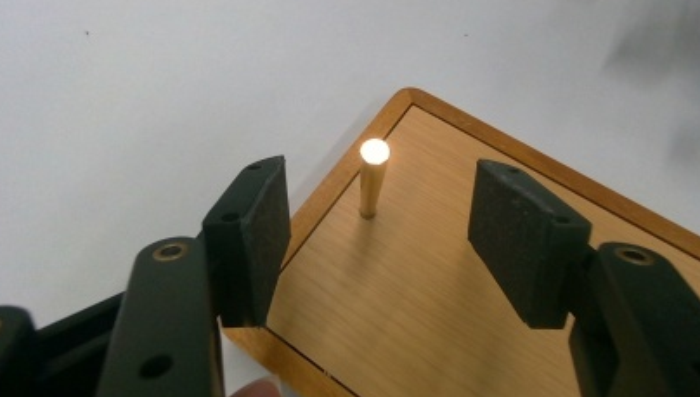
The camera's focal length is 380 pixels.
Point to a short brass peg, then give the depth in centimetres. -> [375, 177], 10.9 cm
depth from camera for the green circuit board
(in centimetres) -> not visible
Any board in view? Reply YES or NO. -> YES
